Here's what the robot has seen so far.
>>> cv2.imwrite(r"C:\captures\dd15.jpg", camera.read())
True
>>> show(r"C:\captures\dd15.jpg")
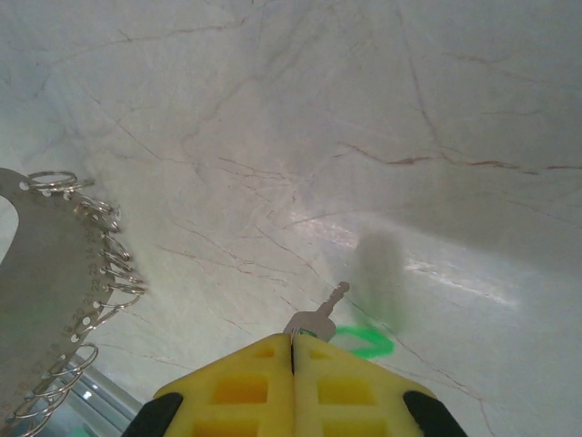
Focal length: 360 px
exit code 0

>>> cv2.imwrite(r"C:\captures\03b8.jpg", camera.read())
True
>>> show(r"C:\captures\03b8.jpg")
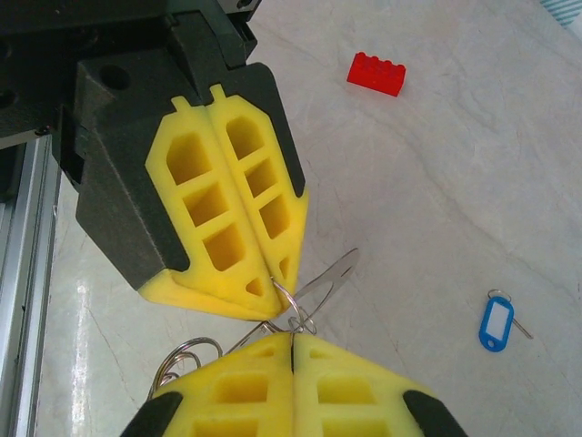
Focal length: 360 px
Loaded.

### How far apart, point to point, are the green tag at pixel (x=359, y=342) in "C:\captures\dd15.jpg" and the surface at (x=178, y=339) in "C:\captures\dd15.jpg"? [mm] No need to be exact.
119 mm

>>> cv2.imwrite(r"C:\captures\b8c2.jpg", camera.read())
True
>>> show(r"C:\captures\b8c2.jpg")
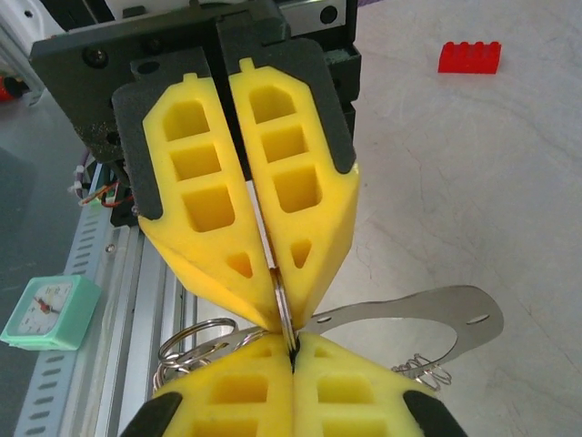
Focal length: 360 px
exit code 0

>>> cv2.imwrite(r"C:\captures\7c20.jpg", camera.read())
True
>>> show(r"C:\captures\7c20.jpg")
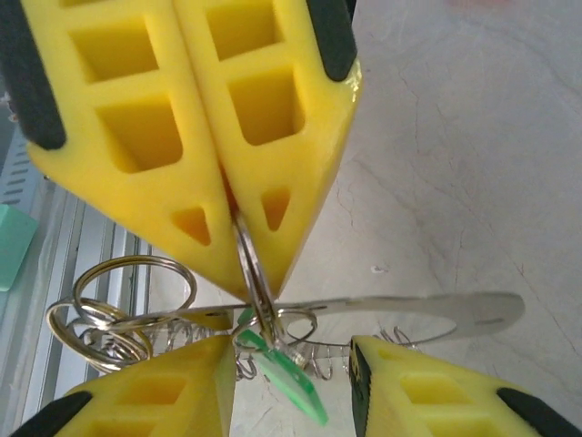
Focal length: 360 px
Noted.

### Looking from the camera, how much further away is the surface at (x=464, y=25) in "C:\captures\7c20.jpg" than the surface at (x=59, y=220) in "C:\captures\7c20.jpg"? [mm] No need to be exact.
48 mm

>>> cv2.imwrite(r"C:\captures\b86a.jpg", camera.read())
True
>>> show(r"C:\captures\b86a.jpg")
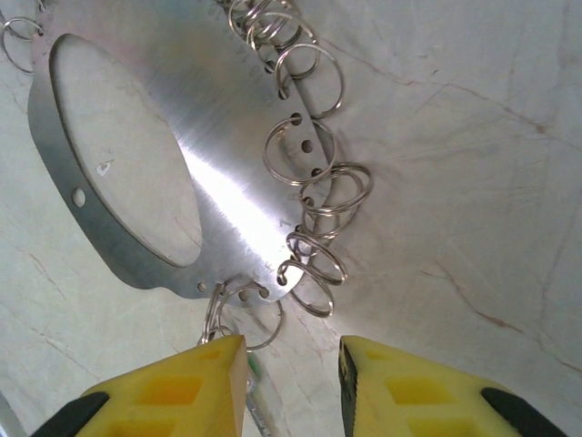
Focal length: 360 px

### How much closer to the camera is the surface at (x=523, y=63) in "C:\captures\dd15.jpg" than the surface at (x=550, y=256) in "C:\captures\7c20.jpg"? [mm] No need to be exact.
146 mm

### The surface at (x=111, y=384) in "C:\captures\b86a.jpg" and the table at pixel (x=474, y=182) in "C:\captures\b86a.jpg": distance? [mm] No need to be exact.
101 mm

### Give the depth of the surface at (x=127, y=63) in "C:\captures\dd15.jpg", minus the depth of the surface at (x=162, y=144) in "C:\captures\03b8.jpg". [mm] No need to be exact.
77 mm

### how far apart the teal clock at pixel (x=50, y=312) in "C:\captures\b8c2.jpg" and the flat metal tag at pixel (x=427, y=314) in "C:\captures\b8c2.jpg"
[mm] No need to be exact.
318 mm

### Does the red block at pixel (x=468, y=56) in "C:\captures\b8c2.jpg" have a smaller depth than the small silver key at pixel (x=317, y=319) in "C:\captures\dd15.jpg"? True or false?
False

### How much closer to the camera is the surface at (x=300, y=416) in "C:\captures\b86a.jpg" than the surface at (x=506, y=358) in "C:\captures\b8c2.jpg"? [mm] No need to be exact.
110 mm

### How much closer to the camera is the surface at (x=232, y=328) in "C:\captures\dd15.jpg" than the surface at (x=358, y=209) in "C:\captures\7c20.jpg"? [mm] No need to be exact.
85 mm

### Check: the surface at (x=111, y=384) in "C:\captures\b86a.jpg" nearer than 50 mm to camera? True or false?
False

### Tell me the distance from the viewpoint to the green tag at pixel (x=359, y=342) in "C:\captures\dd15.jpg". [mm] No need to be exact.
144 mm

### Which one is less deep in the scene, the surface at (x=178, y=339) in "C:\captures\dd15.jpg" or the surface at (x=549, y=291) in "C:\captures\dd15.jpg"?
The surface at (x=549, y=291) in "C:\captures\dd15.jpg"

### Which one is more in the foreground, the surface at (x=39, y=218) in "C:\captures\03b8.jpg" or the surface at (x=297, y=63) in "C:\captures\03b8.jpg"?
The surface at (x=39, y=218) in "C:\captures\03b8.jpg"

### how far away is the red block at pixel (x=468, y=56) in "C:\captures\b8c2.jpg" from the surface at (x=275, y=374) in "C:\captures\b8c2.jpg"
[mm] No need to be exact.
460 mm

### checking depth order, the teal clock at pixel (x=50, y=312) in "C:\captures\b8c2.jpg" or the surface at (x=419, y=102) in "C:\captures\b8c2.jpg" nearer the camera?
The teal clock at pixel (x=50, y=312) in "C:\captures\b8c2.jpg"

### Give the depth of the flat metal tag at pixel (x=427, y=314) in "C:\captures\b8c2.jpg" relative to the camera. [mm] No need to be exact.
269 mm

